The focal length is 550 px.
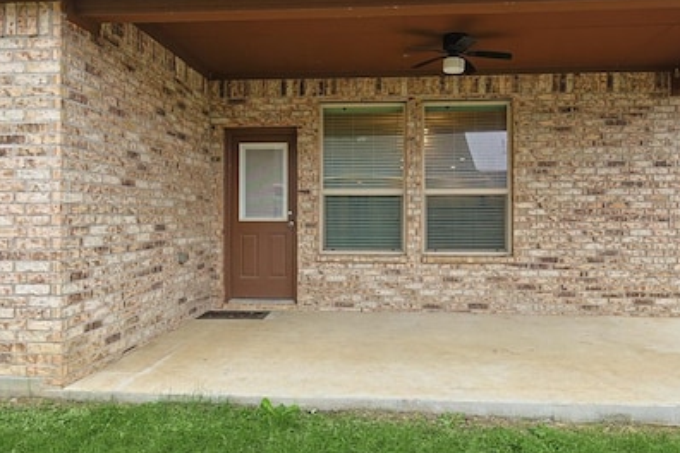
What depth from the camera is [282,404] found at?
3278mm

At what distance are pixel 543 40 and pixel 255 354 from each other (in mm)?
3592

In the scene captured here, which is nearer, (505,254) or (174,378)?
(174,378)

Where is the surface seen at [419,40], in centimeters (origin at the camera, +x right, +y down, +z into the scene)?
(70, -164, 475)

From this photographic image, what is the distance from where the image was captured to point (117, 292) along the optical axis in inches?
164

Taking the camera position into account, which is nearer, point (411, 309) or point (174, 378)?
point (174, 378)

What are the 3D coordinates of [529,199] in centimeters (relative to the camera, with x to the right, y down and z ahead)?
(201, -28, 571)

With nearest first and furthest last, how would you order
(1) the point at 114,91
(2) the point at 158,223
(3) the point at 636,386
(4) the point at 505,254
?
(3) the point at 636,386
(1) the point at 114,91
(2) the point at 158,223
(4) the point at 505,254

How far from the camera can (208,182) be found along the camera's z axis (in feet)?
19.7

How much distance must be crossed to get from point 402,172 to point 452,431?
11.5 feet

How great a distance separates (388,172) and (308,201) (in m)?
0.95

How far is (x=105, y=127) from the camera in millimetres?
3982

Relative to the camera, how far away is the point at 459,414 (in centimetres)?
314

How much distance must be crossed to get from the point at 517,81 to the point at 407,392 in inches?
149

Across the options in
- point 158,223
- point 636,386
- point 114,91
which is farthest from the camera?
point 158,223

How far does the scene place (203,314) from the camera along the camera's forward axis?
5.79 metres

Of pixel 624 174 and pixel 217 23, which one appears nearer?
pixel 217 23

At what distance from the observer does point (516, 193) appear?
574 centimetres

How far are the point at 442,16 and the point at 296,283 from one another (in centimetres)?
326

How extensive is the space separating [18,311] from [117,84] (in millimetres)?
1749

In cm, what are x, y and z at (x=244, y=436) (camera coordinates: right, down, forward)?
(-49, 108, 285)

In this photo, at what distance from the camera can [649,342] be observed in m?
4.48

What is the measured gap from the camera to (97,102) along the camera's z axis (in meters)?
3.88
